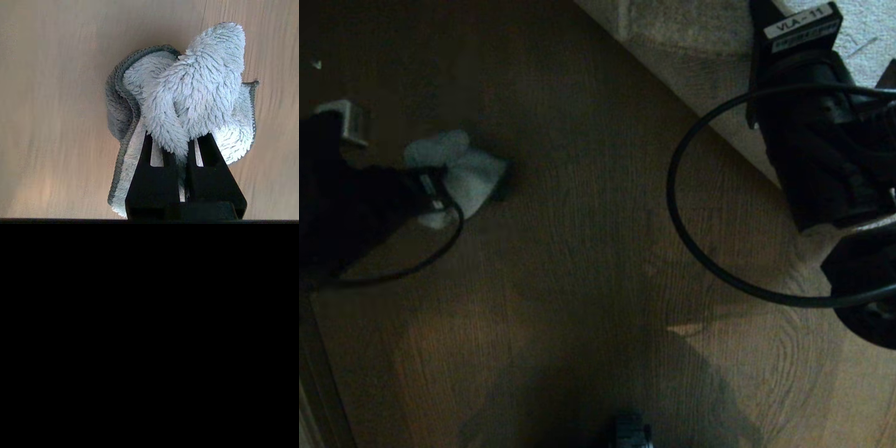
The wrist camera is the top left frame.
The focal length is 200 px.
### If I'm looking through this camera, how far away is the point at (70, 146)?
20.5 centimeters

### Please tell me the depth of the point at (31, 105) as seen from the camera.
18.2 centimeters

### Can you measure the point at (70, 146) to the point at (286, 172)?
27.1 centimeters

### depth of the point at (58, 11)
15.3 centimeters

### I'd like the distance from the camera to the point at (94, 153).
21.2 centimeters

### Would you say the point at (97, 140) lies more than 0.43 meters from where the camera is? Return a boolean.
False

